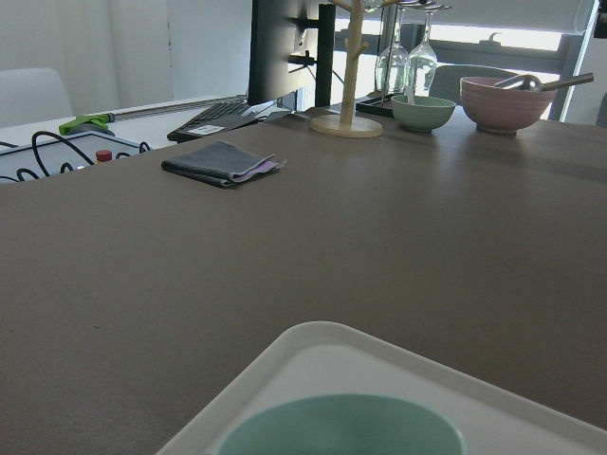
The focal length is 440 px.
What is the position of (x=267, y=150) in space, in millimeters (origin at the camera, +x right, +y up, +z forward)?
(-60, 133, 733)

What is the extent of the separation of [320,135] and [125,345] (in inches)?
24.76

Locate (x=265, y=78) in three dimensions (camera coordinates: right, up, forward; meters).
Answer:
(-0.084, 0.328, 0.952)

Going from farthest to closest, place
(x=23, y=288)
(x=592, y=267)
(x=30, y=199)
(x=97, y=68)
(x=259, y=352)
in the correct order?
(x=97, y=68)
(x=30, y=199)
(x=592, y=267)
(x=23, y=288)
(x=259, y=352)

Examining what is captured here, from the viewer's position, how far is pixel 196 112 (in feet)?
4.74

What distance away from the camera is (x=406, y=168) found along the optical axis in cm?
68.6

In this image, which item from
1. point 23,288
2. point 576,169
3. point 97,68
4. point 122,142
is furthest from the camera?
point 97,68

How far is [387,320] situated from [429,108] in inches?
25.60

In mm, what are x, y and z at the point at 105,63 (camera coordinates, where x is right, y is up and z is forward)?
(-1058, 893, 2349)

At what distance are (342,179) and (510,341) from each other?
1.151 ft

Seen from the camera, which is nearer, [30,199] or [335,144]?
[30,199]

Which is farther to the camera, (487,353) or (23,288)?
(23,288)

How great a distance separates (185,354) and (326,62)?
966 mm

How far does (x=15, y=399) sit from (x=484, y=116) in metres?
0.94

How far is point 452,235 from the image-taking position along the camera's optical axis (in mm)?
480

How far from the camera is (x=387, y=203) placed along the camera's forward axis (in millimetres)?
552

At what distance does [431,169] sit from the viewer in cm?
69.4

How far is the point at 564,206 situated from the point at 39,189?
0.66m

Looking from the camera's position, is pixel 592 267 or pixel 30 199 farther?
pixel 30 199

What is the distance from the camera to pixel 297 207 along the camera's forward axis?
0.53 m

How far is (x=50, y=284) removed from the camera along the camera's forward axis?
352 millimetres

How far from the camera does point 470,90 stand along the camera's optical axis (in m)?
0.93

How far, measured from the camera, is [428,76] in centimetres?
118.8
